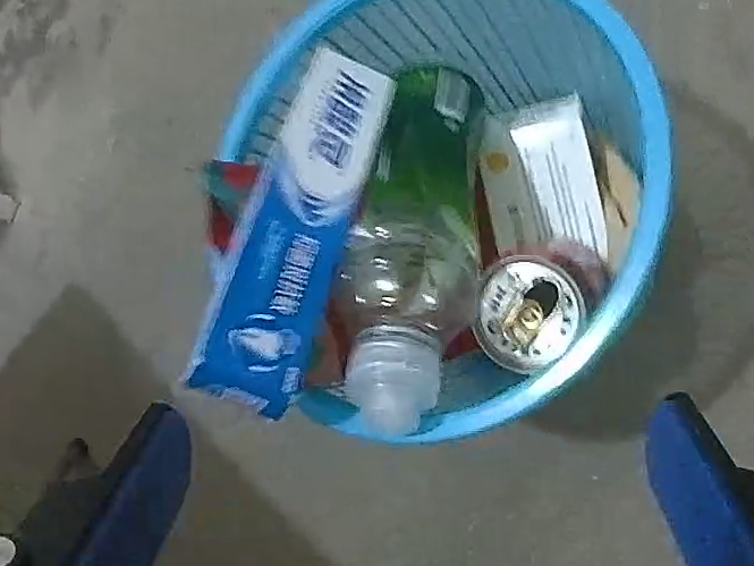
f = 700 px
If the blue bin at (518, 23) had to go to where the toothpaste box at (265, 314) is, what would the move be in the camera's left/right, up/down and forward/back directions? No need to be exact.
Answer: 0.12 m to the left; 0.15 m down; 0.09 m back
Seen in the photo, is the can at (531, 304) positioned left or right of the toothpaste box at (265, 314)?
Answer: Right
Does the toothpaste box at (265, 314) have a width below 0.1 m?
Answer: Yes
vertically in the picture, does the can at (531, 304) go down or up to reach the blue bin at (518, 23)?
Answer: Up
